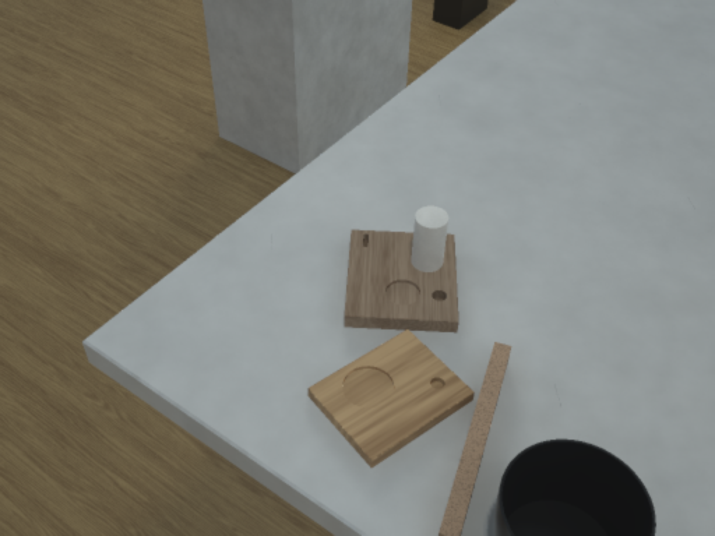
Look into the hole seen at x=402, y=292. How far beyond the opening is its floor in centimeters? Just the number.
0.3
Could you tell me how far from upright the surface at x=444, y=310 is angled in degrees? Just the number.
90
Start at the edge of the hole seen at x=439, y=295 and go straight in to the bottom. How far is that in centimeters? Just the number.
1.0
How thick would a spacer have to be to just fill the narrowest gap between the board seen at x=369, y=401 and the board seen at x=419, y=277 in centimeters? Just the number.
0.7
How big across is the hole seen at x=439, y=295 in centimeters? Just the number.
1.2
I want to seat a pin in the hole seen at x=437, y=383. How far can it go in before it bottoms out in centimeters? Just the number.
0.5
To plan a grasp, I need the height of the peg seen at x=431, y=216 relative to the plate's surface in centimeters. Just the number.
5.0
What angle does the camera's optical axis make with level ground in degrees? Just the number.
45
